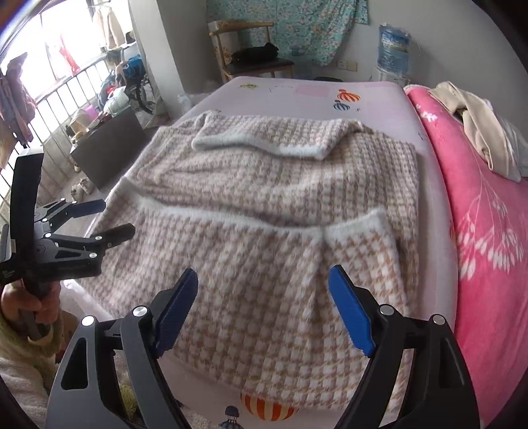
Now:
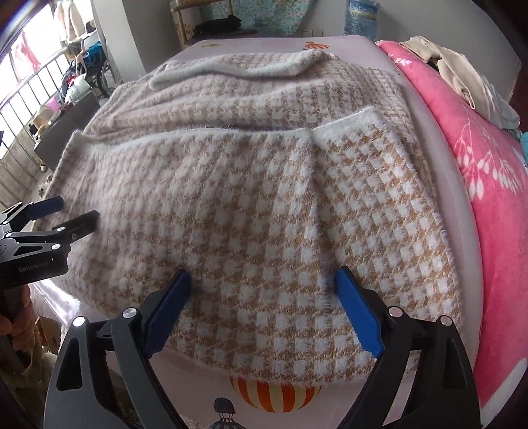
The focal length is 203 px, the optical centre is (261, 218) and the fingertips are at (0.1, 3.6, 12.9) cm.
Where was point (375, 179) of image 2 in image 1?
[365, 275]
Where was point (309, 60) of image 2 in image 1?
[336, 139]
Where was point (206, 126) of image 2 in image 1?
[243, 214]
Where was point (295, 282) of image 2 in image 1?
[292, 342]
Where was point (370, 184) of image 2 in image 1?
[360, 278]
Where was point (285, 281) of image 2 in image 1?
[286, 340]
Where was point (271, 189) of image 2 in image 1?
[286, 278]
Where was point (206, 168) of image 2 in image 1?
[242, 256]
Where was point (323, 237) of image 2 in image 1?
[316, 316]
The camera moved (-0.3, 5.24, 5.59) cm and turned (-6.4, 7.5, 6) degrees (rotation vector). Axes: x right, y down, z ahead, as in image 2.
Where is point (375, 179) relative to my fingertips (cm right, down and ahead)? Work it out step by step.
In image 1: (365, 275)
Lens distortion: too large to triangulate
Estimated depth ≈ 12.9 cm
Right of the camera ≈ 8.2 cm
Down from the camera ≈ -2.8 cm
From the fingertips = (right, down, depth) − fingertips = (8.2, -2.8, 12.9) − (0.1, 3.6, 12.9) = (8.1, -6.4, 0.0) cm
Between the fingers? no
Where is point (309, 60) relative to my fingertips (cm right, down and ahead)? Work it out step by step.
In image 1: (336, 139)
Lens distortion: too large to triangulate
Estimated depth ≈ 18.9 cm
Right of the camera ≈ 5.9 cm
Down from the camera ≈ -19.4 cm
From the fingertips = (right, down, depth) − fingertips = (5.9, -19.4, 18.9) − (0.1, 3.6, 12.9) = (5.8, -23.0, 6.0) cm
Between the fingers? no
